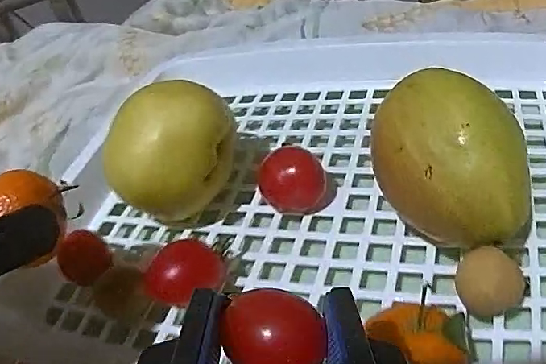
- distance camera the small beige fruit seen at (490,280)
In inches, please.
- 6.5 inches.
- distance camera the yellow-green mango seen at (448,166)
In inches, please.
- 6.9 inches.
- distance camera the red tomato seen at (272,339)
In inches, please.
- 4.1 inches.
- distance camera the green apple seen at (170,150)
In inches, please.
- 8.9 inches.
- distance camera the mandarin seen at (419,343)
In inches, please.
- 5.8 inches.
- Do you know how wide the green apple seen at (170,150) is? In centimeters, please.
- 6.7 centimeters.
